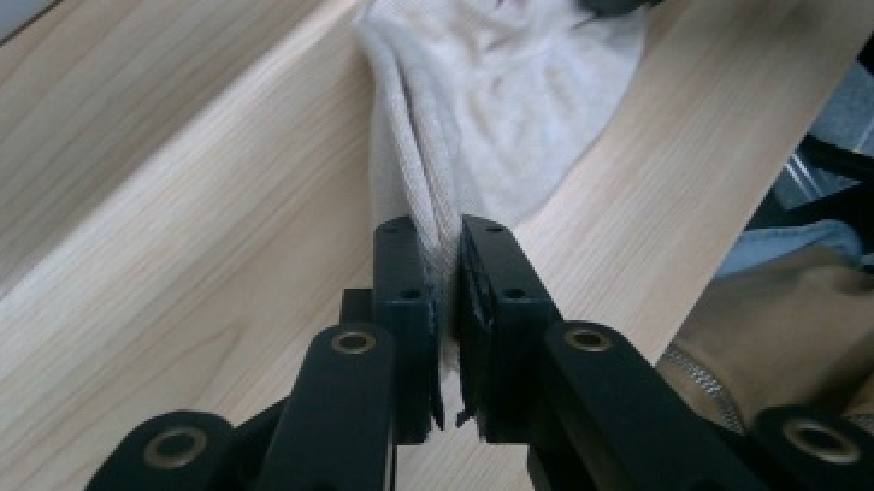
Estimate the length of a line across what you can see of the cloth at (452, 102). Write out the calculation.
True size ≈ 8.7 cm
Edge pixels: (356, 27), (558, 184)
Size in the image = √((558 − 356)² + (184 − 27)²) = 256 px
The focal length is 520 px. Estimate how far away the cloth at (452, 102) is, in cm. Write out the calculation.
Depth = focal length × true size / size in the image = 520 × 8.7 / 256 = 17.7 cm
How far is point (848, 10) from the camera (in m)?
0.250
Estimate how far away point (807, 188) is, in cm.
113.3
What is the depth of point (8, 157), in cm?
13.4
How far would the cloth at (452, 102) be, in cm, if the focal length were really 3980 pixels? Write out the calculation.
Depth = focal length × true size / size in the image = 3980 × 8.7 / 256 = 135.3 cm
